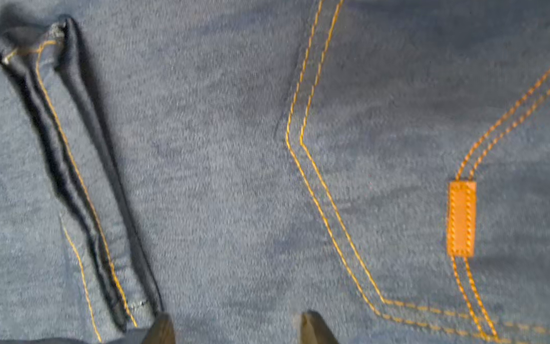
<question>how far apart the spot at (355, 220) and the pocket at (431, 102)</question>
<answer>Roughly 5.4 centimetres</answer>
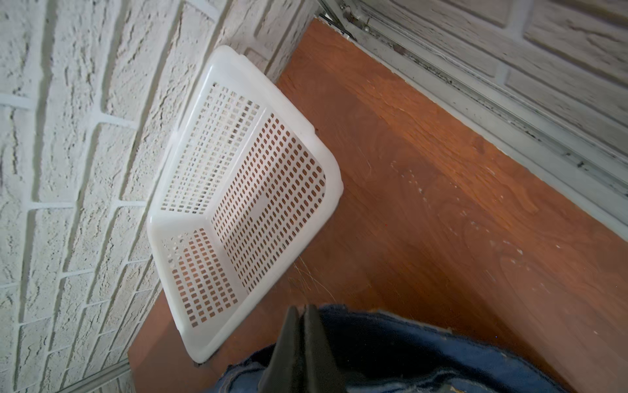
<question>how far apart the spot at (469, 46) and the spot at (496, 131)</question>
<answer>Roughly 9.0 centimetres</answer>
